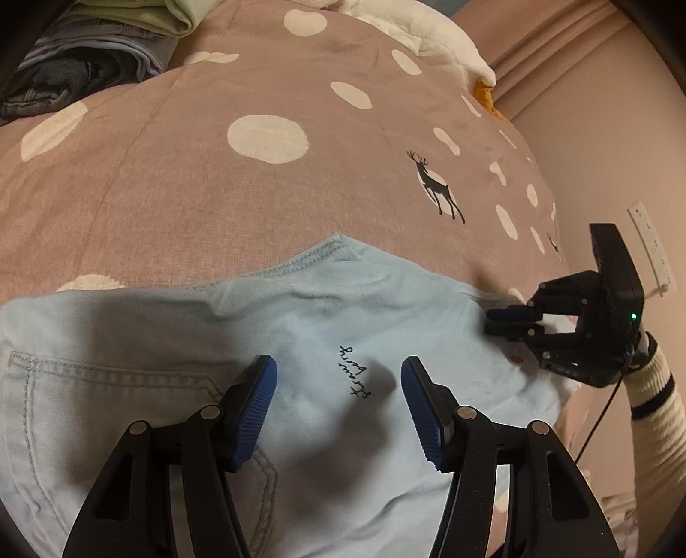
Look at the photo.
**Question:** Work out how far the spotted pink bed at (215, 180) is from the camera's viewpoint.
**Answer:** Around 14.1 centimeters

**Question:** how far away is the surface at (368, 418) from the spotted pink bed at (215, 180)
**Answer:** Around 16.5 centimeters

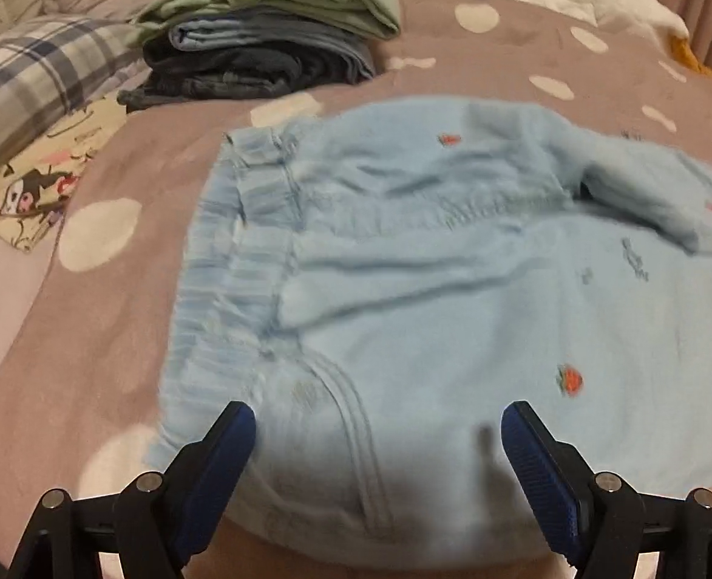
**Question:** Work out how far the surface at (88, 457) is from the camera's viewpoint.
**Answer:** Around 12.4 centimeters

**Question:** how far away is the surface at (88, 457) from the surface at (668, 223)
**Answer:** Around 37.6 centimeters

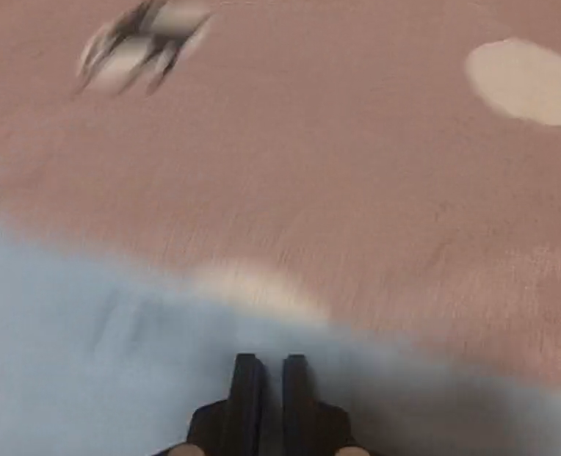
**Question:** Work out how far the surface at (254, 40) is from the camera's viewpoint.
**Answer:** Around 18.5 centimeters

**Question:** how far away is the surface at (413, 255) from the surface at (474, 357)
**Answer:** Around 3.3 centimeters

